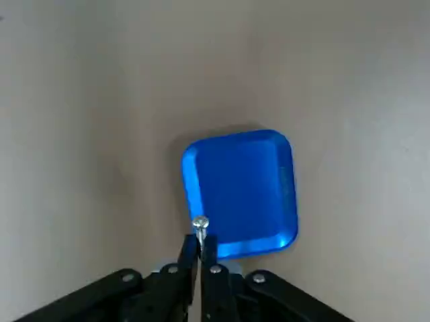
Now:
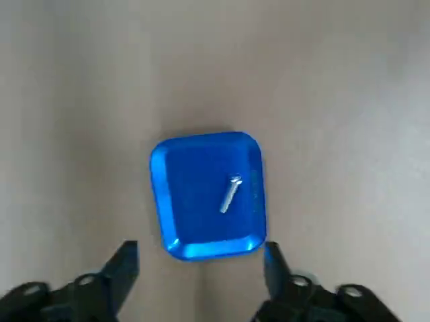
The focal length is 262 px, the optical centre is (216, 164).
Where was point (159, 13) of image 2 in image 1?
[184, 17]
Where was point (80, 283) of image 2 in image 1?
on the gripper
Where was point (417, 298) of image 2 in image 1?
out of view
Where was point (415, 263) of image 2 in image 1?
out of view
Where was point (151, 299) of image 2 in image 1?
hidden
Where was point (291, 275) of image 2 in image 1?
on the gripper
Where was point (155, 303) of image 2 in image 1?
hidden
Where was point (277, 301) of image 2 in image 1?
on the gripper
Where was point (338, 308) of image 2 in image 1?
on the gripper
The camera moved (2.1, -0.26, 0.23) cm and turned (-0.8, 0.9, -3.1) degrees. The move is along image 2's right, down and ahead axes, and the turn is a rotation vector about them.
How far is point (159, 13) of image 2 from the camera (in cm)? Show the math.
Match in image 1: (184, 17)
Lens distortion: small
With the camera's turn undone = (184, 17) rotated by (0.8, -0.9, 3.1) degrees = (188, 10)
Shift in x = 188 − 159 = 29 px
Pixels from centre = 188 − 216 = -28 px
Depth = (focal length × move right − pixels from centre × move ahead) ÷ shift = (262 × 2.1 − (-28) × 0.23) ÷ 29 = (550.2 − (-6.44)) ÷ 29 = 556.64 ÷ 29 = 19.2 cm
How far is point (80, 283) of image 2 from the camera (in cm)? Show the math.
Match in image 1: it moves with the camera, so can't triangulate
Depth ≈ 10.0 cm
